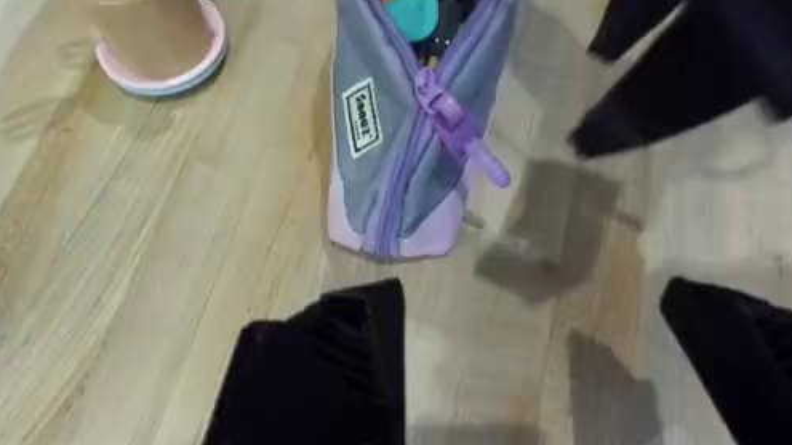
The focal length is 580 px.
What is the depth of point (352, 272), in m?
0.323
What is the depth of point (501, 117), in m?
0.363
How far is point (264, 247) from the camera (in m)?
0.328
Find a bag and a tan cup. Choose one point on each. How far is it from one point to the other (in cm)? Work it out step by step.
Bag: at (412, 111), depth ≈ 25.8 cm
Tan cup: at (148, 18), depth ≈ 31.7 cm
Gap across the image ≈ 15.7 cm
Depth gap = 31.7 - 25.8 = 5.9 cm
Total distance = √(gap across the image² + depth gap²) = √(15.7² + 5.9²) = 16.8 cm
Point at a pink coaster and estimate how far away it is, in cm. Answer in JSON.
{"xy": [144, 87], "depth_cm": 35.1}
